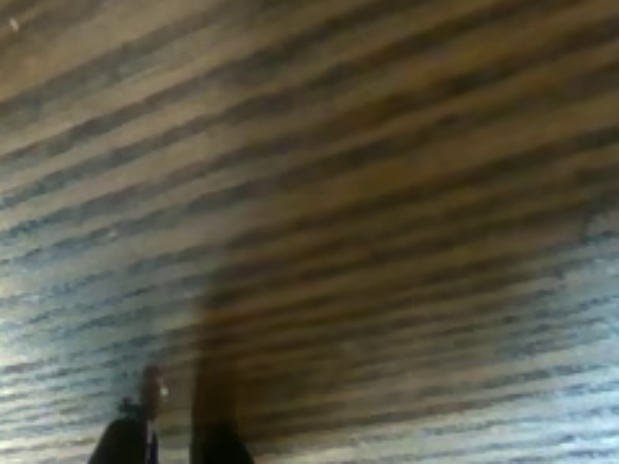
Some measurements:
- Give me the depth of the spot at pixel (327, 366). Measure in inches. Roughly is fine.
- 3 inches
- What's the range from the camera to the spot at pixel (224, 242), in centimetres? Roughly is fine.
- 8 centimetres
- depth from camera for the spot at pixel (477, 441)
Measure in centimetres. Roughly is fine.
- 9 centimetres
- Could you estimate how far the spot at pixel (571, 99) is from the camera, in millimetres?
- 63 millimetres
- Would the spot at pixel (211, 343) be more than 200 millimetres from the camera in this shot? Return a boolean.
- false
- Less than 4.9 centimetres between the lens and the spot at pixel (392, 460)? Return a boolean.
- false
